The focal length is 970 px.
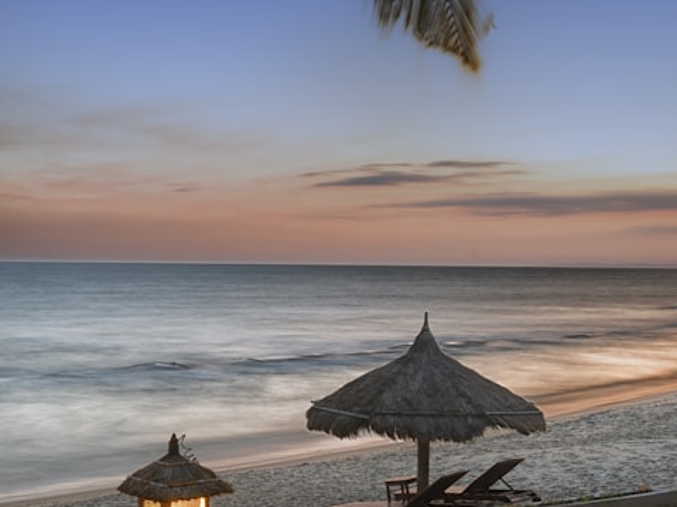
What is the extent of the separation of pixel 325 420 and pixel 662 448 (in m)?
6.76

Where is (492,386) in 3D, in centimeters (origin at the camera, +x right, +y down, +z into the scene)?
(160, 138, 998)

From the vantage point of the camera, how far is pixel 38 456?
17.7 metres

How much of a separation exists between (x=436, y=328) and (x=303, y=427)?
37.1 metres

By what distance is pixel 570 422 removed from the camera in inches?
722

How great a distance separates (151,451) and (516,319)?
47.1 meters

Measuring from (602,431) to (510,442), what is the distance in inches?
79.7

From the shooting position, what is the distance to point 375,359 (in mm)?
37667

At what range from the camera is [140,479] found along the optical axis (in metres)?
5.02

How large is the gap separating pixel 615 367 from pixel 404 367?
23.9 meters

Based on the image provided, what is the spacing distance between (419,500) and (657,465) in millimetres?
5057

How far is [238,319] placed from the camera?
210 feet

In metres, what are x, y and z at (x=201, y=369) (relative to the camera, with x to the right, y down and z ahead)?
(-4.86, 4.12, 34.07)

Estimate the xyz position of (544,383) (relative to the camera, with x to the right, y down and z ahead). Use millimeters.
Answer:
(6042, 3820, 28240)

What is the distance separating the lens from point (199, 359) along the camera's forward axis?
124 ft

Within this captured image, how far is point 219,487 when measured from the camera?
16.6 ft

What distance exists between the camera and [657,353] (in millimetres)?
37267

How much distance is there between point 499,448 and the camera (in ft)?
51.3
